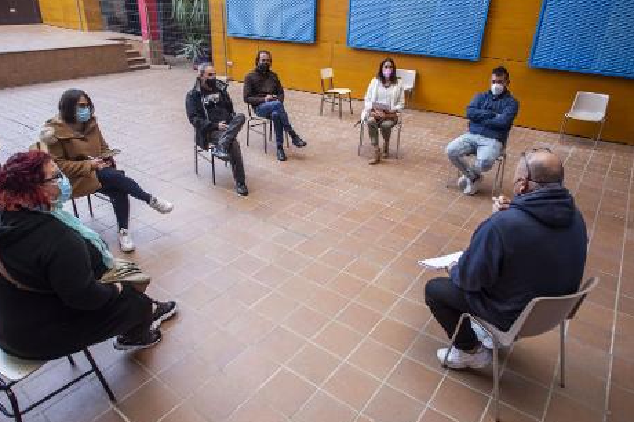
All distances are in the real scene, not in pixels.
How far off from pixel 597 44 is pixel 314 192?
474 cm

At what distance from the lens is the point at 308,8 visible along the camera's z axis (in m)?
8.58

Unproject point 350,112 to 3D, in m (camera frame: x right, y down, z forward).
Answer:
(0.62, -1.82, 7.95)

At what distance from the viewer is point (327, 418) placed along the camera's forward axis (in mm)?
2158

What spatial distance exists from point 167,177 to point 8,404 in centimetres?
311

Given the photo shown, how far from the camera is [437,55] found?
7464 mm

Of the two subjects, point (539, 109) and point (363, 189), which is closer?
point (363, 189)

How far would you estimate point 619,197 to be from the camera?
4.82m

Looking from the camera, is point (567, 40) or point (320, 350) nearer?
point (320, 350)

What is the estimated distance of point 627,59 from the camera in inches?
237

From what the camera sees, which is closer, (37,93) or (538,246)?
(538,246)

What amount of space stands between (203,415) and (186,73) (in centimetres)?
1050

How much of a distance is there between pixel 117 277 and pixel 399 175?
3.66m

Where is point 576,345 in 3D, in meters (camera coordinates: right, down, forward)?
(1.61, 0.84, 2.72)

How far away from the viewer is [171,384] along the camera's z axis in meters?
2.31

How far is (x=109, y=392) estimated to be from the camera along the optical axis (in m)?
2.19

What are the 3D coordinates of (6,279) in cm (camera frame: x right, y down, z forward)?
(-127, 28, 172)

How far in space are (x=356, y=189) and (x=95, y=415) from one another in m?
3.33

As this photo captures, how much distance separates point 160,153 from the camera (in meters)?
5.68

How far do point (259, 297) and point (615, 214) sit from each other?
148 inches

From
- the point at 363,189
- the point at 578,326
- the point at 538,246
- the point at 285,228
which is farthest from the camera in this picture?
the point at 363,189

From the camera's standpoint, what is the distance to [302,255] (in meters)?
3.52

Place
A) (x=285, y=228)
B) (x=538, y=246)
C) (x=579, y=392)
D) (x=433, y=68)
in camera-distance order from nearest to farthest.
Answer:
(x=538, y=246), (x=579, y=392), (x=285, y=228), (x=433, y=68)
